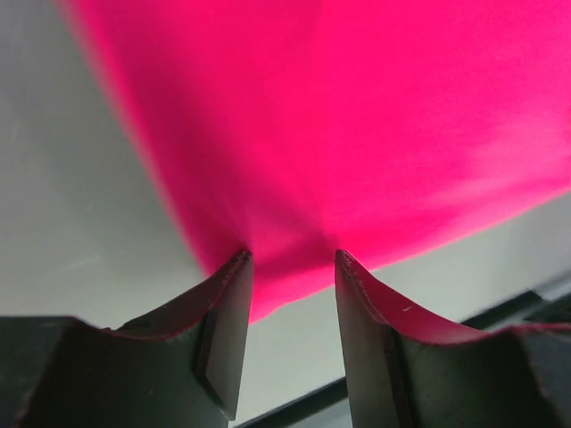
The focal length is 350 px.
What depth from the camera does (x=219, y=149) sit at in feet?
0.37

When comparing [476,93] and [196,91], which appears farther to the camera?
[476,93]

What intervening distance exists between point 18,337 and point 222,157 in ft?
0.28

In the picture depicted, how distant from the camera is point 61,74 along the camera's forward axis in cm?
8.9

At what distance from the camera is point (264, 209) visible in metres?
0.13

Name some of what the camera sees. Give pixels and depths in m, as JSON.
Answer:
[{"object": "red cloth", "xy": [357, 116], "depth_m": 0.122}]

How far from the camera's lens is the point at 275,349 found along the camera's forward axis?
8.17 inches

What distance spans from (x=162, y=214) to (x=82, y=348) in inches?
3.56

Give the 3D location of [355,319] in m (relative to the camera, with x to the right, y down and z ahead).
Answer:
(0.018, 0.029, 0.097)

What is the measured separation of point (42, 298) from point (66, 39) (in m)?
0.09

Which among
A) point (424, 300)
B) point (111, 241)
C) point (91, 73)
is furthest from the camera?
point (424, 300)

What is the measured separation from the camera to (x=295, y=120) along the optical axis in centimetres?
11.5

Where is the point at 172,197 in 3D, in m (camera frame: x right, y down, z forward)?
(-0.040, -0.006, 0.118)

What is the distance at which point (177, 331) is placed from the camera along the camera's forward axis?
0.07 meters

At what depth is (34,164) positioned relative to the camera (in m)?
0.10

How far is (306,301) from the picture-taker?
192 millimetres

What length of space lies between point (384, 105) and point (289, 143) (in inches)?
1.45

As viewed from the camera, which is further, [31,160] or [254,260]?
[254,260]
